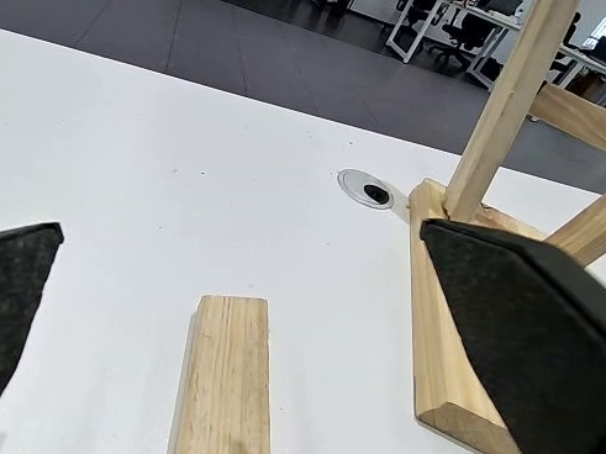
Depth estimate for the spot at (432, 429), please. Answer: 20.7 cm
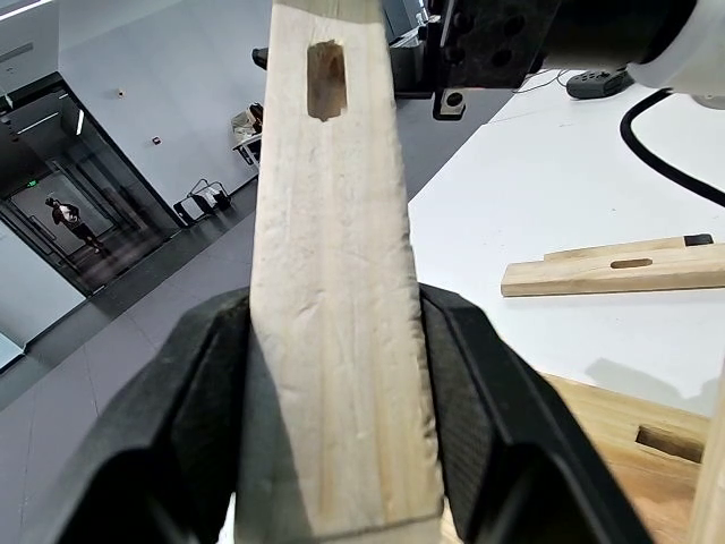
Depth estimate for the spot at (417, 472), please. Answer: 6.7 cm
